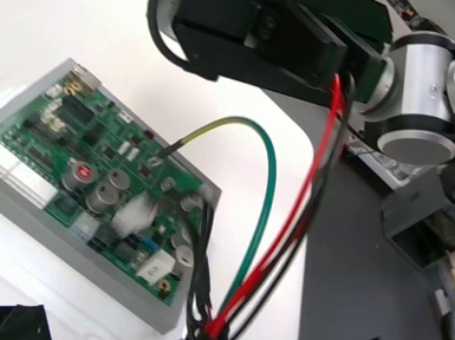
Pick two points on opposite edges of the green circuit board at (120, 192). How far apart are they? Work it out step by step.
Physical size ≈ 15.4 cm
Edges: (27, 104), (174, 242)
Size in the image = sqrt((174 - 27)^2 + (242 - 104)^2) = 202 px
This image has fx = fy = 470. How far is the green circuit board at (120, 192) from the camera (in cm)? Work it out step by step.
Depth = focal length * physical size / size in the image = 470 * 15.4 / 202 = 35.8 cm
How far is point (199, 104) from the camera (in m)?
0.808
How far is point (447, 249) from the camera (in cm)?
278.1
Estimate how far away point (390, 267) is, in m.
2.631
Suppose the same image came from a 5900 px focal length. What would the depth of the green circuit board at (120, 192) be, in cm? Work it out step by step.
Depth = focal length * physical size / size in the image = 5900 * 15.4 / 202 = 449.8 cm
